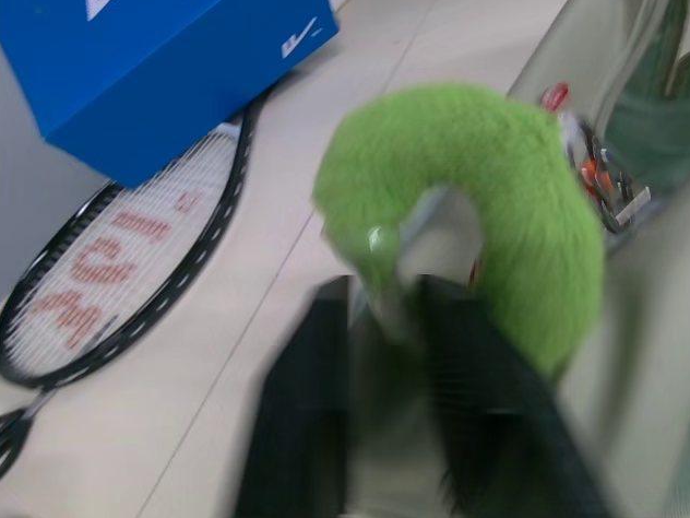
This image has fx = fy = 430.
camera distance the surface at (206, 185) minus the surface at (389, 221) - 0.37 metres
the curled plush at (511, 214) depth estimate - 0.08 metres
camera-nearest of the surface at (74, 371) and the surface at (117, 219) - the surface at (74, 371)
